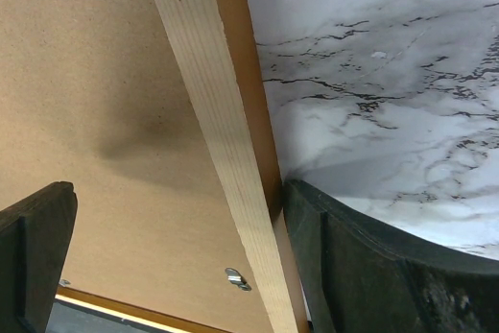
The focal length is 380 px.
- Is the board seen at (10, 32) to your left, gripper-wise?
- yes
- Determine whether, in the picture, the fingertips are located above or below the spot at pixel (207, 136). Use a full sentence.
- In the picture, the fingertips are below the spot at pixel (207, 136).
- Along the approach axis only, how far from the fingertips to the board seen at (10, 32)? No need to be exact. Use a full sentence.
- Measured along the approach axis, the fingertips are short of the board seen at (10, 32) by 3 centimeters.
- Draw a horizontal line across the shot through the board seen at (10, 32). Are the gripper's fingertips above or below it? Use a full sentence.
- In the shot, the gripper's fingertips are below the board seen at (10, 32).
